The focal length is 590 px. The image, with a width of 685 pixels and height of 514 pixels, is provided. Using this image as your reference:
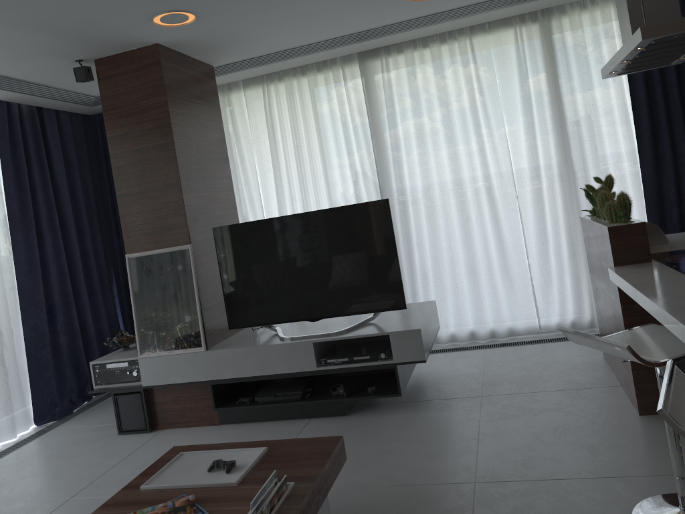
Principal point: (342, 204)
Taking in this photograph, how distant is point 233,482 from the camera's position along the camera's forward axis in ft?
7.08

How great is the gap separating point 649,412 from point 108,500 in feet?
8.29

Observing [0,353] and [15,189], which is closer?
[0,353]

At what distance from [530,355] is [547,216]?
1.14 metres

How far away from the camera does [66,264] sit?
16.5 feet

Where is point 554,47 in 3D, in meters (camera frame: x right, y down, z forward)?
(1.67, -1.23, 4.66)

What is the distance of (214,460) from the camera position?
2414 mm

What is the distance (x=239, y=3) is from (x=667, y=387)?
293 centimetres

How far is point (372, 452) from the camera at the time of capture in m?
3.06

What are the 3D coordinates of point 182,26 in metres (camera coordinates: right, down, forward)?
(-0.99, -1.10, 3.67)

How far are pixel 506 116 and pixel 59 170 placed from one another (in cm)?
383

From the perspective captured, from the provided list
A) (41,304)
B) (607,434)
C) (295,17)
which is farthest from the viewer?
(41,304)

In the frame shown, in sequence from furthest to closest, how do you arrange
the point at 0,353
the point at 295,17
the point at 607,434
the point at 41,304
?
the point at 41,304, the point at 0,353, the point at 295,17, the point at 607,434

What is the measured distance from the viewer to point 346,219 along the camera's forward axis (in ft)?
12.4

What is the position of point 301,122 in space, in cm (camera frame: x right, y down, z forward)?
(-37, -73, 528)

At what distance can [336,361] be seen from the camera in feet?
11.8

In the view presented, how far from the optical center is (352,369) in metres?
3.58

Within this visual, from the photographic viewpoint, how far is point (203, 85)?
444 centimetres

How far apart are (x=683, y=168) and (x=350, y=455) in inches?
128

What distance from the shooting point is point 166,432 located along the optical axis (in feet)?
12.9

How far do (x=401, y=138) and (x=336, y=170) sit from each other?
0.65 m

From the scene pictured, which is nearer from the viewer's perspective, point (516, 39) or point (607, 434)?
point (607, 434)

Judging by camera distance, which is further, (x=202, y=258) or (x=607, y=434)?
(x=202, y=258)
